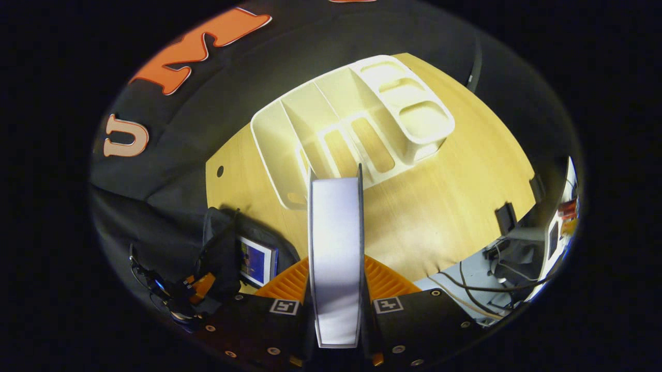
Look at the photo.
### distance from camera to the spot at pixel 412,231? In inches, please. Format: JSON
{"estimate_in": 12.3}

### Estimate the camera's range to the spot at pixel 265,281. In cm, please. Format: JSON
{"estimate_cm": 38.7}

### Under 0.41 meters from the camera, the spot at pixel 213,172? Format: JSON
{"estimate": false}

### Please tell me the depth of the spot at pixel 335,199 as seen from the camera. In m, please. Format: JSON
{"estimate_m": 0.129}

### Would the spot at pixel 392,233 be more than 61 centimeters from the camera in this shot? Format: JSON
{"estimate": false}

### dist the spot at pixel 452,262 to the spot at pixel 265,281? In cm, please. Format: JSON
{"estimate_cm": 49.5}

